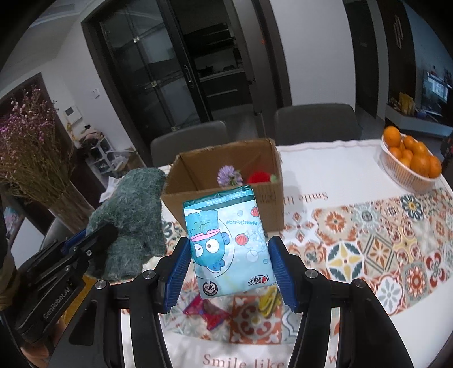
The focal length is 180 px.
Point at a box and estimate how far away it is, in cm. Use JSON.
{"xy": [192, 175], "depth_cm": 46.4}
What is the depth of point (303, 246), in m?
0.332
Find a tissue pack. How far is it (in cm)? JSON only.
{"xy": [228, 247], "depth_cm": 10.7}
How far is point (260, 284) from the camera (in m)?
0.098
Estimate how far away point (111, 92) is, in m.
1.153
